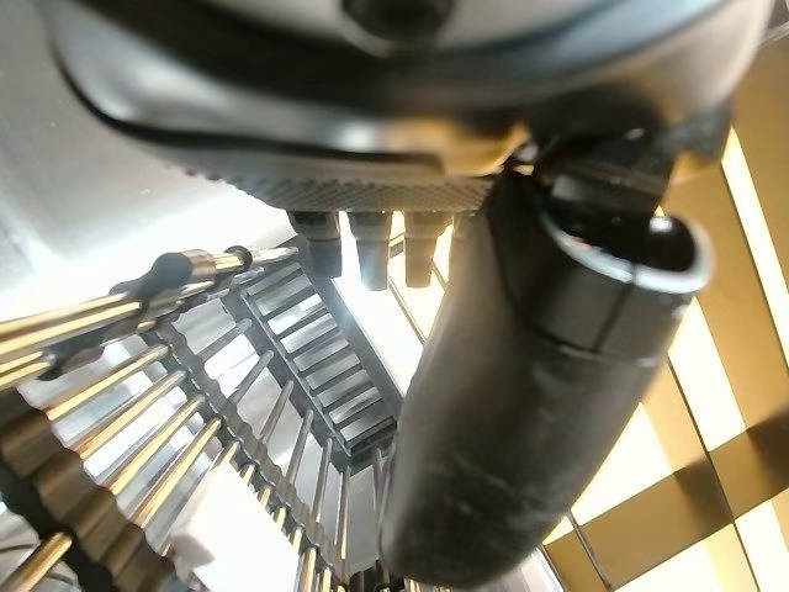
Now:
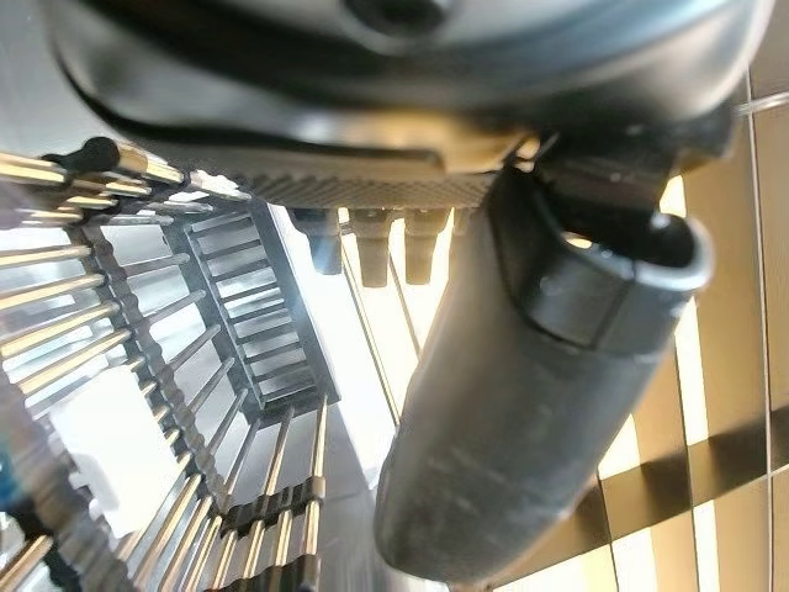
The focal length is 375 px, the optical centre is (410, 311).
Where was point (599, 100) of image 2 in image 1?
on the gripper
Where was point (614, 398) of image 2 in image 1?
on the gripper
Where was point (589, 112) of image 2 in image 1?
on the gripper
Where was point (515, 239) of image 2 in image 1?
on the gripper
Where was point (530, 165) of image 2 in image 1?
on the gripper
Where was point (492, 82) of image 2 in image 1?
on the gripper
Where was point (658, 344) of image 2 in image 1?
on the gripper
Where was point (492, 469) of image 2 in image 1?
on the gripper
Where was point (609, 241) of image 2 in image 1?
on the gripper
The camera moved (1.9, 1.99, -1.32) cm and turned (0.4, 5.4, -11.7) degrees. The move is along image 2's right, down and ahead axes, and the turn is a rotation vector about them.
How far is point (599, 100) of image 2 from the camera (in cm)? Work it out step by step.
Match in image 1: it moves with the camera, so can't triangulate
Estimated depth ≈ 4.5 cm
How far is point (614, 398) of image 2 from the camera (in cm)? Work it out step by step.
Match in image 1: it moves with the camera, so can't triangulate
Estimated depth ≈ 5.3 cm
